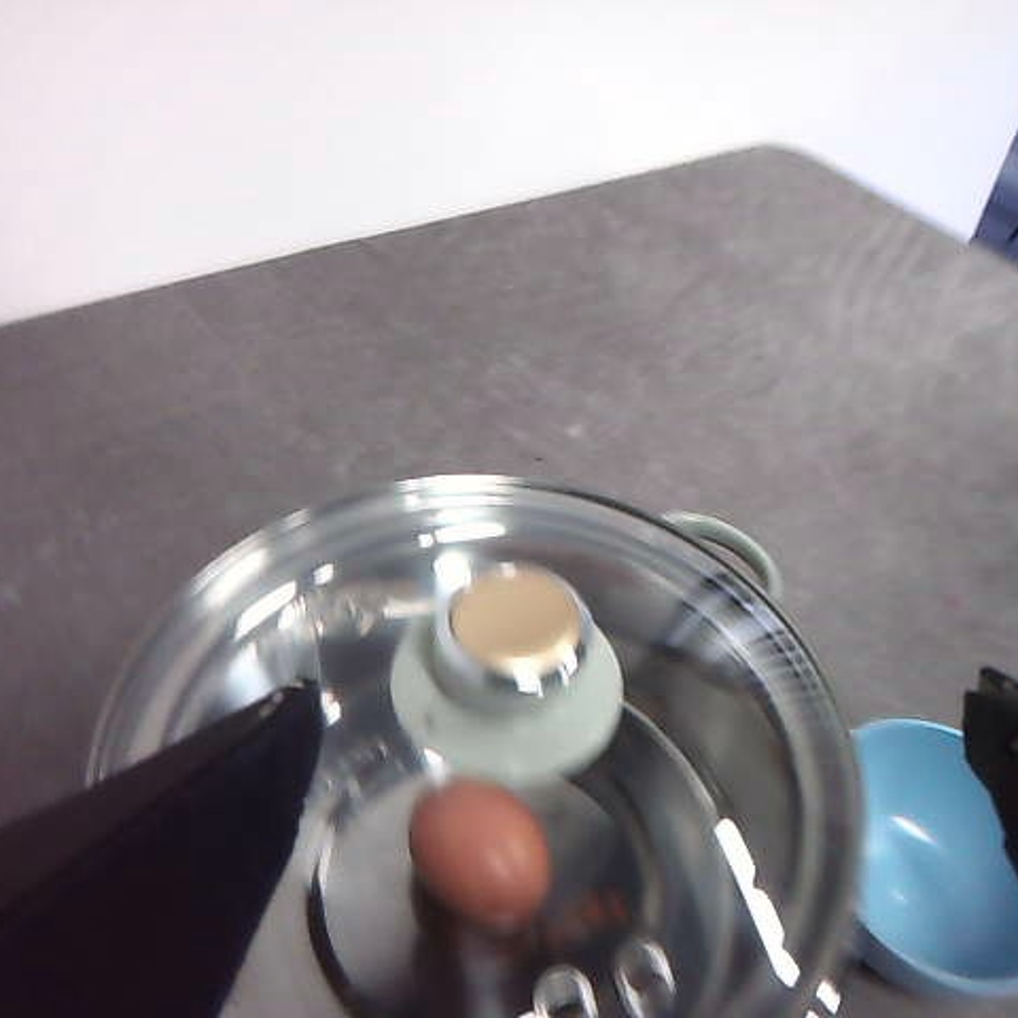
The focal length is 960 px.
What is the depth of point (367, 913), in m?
0.37
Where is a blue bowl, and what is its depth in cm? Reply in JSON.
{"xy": [944, 913], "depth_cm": 43.4}
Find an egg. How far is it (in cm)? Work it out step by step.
Location: (478, 843)
Opposite edges: (412, 817), (549, 885)
Span in pixels = √((549 − 412)² + (885 − 817)²) = 153 px
Actual span ≈ 5.6 cm
Distance = focal length × actual span ÷ span in pixels = 960 × 5.6 ÷ 153 = 35.1 cm
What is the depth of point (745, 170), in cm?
101.2
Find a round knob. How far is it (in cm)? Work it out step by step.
Location: (512, 635)
Opposite edges: (438, 661), (586, 609)
Span in pixels = √((586 − 438)² + (661 − 609)²) = 157 px
Actual span ≈ 4.6 cm
Distance = focal length × actual span ÷ span in pixels = 960 × 4.6 ÷ 157 = 28.1 cm
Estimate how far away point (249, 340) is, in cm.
66.4
